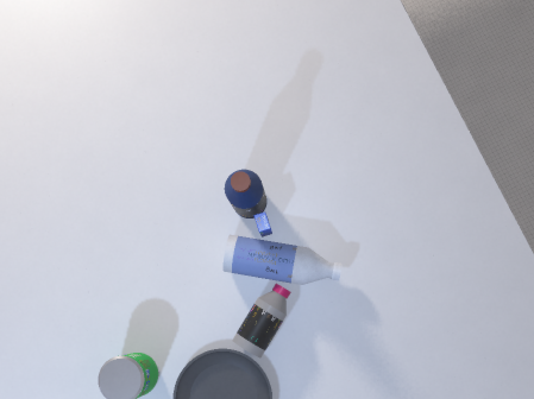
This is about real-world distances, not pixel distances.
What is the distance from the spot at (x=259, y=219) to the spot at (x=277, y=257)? 0.069 meters.
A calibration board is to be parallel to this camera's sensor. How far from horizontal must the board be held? 11°.
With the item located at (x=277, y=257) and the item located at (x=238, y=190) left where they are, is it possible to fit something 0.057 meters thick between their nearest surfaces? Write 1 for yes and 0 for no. 0
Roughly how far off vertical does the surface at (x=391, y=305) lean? 90°.
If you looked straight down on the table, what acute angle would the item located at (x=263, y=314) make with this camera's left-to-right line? 59°.
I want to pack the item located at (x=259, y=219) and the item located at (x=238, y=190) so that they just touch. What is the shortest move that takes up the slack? 0.007 meters.
